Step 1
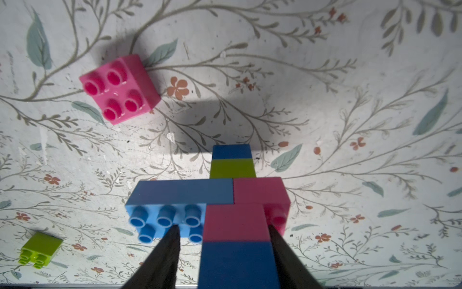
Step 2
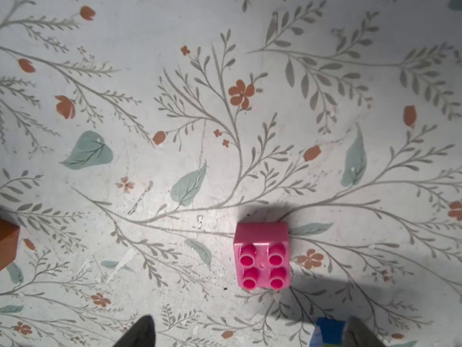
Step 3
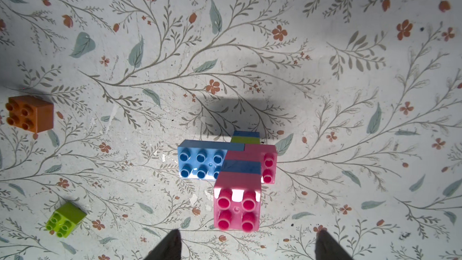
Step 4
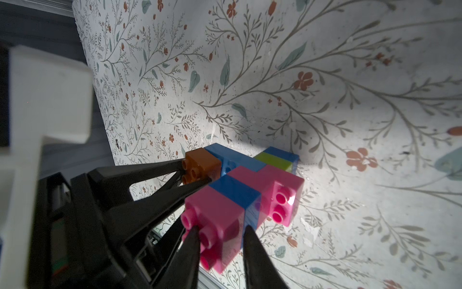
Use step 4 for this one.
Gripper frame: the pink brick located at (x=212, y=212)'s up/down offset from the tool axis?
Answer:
Target offset 1.5 centimeters up.
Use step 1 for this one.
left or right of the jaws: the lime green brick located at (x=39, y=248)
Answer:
Easy: left.
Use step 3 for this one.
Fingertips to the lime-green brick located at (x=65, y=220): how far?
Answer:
Approximately 30.7 centimeters.
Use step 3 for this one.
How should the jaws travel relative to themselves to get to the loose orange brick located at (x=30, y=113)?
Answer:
To get to the loose orange brick located at (x=30, y=113): 25.2 centimeters to the left, 1.2 centimeters up and 13.3 centimeters forward.
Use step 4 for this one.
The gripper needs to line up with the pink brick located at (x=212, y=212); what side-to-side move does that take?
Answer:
Looks like 0.7 centimeters to the left.
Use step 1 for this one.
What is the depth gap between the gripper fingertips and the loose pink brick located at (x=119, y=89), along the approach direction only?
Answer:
About 3.9 centimeters.
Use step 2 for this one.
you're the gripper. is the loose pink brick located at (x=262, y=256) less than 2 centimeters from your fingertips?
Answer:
nope
